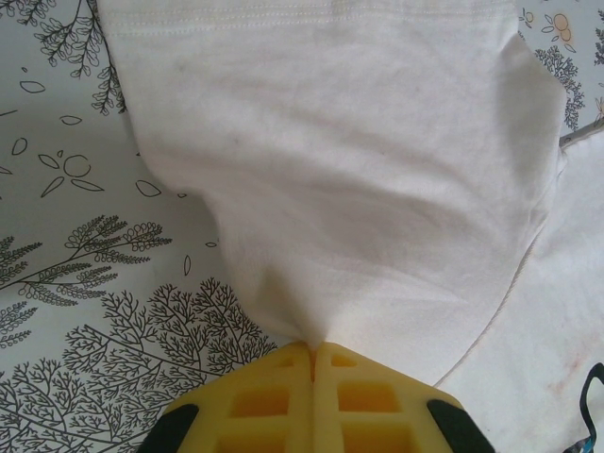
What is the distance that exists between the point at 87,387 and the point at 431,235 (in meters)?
0.151

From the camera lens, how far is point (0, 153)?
4.74 inches

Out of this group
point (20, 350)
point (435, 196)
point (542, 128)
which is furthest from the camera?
point (542, 128)

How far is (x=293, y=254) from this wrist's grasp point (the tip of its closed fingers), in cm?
5.4

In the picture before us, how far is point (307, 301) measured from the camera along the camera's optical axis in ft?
0.451

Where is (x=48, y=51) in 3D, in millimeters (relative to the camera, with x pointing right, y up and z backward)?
(-88, 60, -125)

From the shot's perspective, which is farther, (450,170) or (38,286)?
(450,170)

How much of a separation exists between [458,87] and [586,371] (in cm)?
18.2

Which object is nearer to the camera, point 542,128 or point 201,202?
point 201,202

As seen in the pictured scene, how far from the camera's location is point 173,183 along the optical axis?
13.8 centimetres

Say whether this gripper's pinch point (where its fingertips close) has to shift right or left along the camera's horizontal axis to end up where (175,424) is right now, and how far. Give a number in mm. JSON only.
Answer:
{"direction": "left", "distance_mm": 23}

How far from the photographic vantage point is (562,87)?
19.7 centimetres

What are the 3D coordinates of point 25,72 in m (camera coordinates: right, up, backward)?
(-0.094, 0.052, -0.123)

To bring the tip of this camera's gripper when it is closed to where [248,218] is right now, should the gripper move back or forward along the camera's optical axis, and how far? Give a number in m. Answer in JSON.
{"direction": "forward", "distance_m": 0.046}

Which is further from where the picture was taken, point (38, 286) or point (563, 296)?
point (563, 296)

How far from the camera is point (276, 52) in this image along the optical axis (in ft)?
0.499

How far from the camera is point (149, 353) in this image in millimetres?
135

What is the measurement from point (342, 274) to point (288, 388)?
8.2cm

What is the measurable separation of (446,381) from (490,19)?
0.187m

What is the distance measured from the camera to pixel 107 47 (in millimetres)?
131

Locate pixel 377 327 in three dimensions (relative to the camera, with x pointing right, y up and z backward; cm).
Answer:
(3.1, -4.3, -15.7)

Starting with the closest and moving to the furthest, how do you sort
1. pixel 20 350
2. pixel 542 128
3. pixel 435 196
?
pixel 20 350
pixel 435 196
pixel 542 128

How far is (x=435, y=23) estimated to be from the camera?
7.08 inches

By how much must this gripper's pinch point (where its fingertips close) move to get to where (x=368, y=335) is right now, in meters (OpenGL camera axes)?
(0.025, -0.011, -0.061)

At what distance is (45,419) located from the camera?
0.407ft

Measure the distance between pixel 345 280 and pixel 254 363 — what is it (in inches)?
2.94

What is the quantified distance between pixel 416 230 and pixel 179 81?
117 millimetres
